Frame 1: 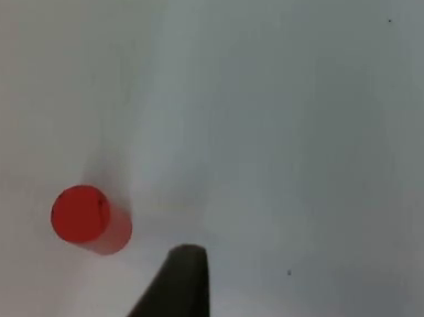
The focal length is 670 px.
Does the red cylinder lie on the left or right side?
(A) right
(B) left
B
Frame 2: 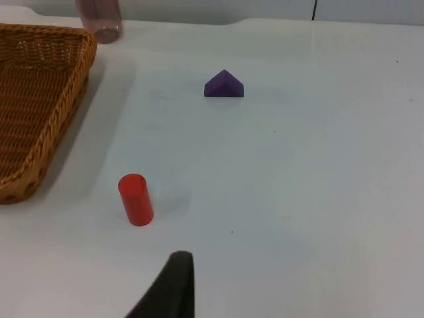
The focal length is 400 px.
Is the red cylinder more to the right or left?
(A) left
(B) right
A
